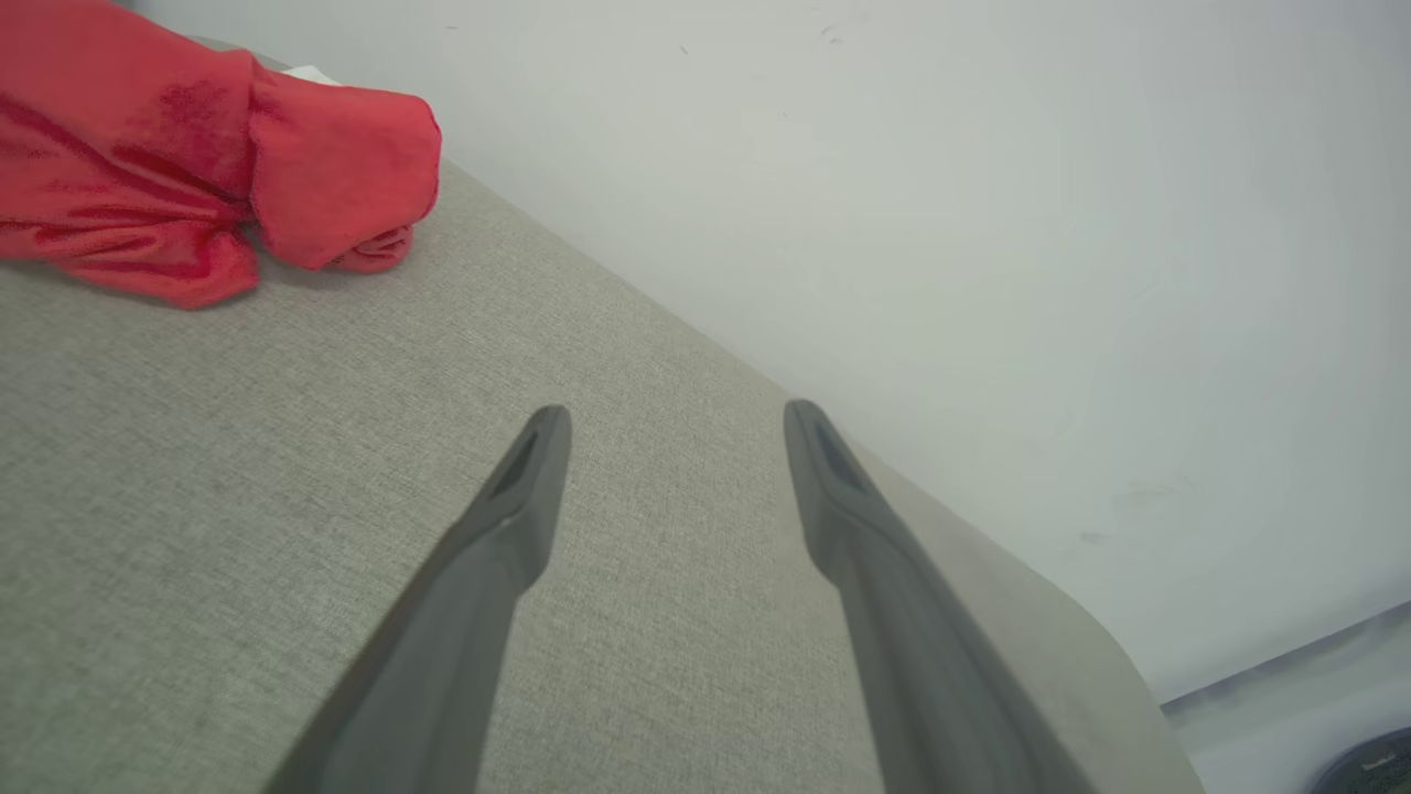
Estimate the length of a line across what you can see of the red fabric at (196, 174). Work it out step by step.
True size ≈ 9.5 cm
Opposite edges: (163, 298), (230, 52)
Size in pixels = √((230 − 163)² + (298 − 52)²) = 255 px
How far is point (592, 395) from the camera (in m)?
0.313
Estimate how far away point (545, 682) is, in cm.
19.3
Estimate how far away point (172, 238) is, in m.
0.194
